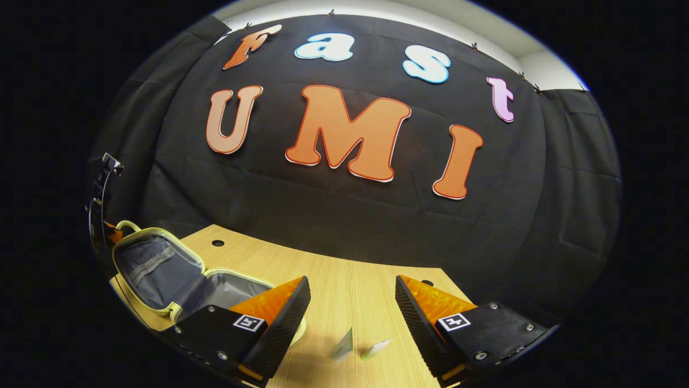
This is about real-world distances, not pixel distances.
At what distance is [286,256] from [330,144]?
458mm

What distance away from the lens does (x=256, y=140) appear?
0.56 metres

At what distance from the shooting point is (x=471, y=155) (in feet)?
1.78

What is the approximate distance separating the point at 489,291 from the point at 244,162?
4.798 ft

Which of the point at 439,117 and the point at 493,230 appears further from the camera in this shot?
the point at 493,230

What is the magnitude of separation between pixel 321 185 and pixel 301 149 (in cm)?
14.4

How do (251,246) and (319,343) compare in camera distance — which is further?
(251,246)

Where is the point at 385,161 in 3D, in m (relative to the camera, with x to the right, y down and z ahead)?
(0.124, -0.116, 0.554)

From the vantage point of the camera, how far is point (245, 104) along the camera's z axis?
521mm

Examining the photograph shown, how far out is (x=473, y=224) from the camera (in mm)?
606

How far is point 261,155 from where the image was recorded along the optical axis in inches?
22.37

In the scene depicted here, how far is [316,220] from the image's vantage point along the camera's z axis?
0.62m

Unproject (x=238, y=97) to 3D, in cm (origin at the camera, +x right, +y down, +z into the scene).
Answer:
(-38.6, -41.5, 52.1)

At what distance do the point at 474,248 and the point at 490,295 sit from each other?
575mm

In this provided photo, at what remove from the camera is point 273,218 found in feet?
2.06

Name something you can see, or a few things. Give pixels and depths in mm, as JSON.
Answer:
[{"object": "bench", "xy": [349, 284], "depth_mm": 536}]

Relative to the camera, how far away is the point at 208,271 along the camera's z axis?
0.31 m

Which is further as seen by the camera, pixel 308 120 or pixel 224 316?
pixel 308 120
